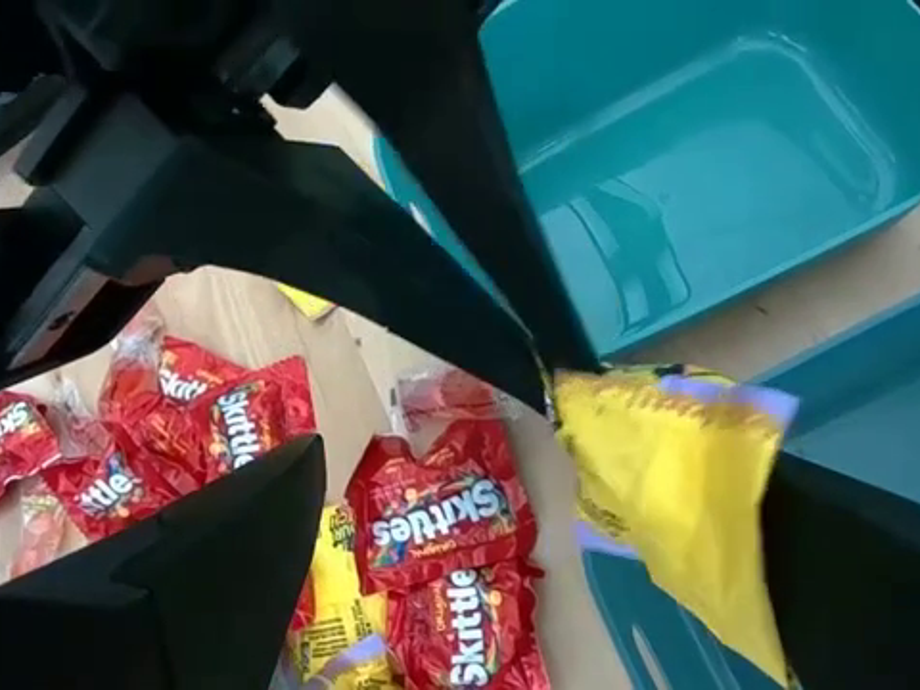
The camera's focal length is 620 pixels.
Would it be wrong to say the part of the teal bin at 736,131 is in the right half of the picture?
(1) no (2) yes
1
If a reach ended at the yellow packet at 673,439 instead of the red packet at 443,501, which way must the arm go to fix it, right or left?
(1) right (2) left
2
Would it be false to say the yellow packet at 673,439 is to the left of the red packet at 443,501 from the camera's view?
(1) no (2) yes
2
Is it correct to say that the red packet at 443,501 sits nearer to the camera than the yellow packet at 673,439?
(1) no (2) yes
1
